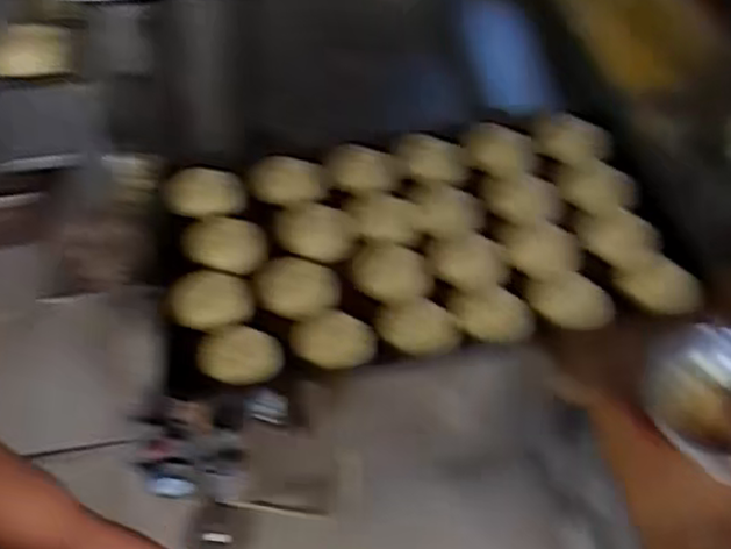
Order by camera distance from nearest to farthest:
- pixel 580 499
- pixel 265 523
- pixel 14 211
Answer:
pixel 580 499, pixel 265 523, pixel 14 211

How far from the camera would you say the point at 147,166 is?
3.672 feet

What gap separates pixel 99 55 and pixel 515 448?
845mm

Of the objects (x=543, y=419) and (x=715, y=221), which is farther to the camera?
(x=543, y=419)

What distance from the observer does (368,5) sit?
1.507m

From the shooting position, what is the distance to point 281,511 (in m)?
1.478

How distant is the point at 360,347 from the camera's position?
2.939ft

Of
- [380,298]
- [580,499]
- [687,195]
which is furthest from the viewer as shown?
[580,499]

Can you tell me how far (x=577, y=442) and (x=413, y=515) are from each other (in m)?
0.302

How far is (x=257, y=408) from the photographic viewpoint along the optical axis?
1111mm

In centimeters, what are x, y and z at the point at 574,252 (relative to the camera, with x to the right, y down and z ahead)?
(24.4, -2.4, 98.0)

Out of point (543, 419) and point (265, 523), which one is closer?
point (543, 419)

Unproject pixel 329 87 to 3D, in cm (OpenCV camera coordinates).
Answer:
(-6.1, -33.5, 159.7)

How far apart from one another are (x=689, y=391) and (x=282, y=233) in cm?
52.6

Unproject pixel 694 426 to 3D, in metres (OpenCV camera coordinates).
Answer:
(0.396, 0.182, 0.987)

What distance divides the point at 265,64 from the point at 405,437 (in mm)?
745

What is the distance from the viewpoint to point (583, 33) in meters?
1.375

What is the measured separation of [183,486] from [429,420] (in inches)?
16.53

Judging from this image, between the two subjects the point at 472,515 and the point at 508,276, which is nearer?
the point at 508,276

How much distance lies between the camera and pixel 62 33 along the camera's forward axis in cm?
99.9

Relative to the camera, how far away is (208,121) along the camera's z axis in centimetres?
138.4

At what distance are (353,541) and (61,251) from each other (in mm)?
699

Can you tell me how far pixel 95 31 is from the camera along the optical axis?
1.163m
